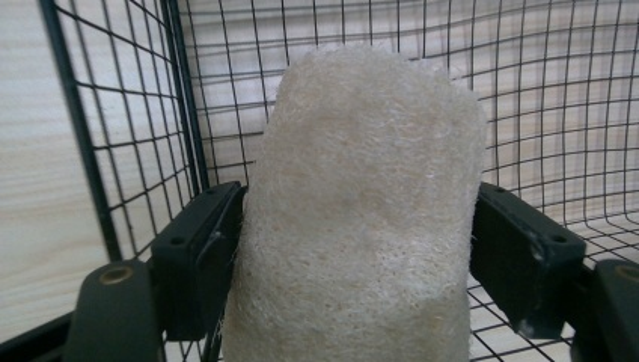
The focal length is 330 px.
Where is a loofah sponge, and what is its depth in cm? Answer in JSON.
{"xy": [348, 287], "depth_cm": 7.2}
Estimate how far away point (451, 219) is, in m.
0.08
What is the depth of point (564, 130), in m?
0.18
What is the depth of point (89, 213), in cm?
14.7
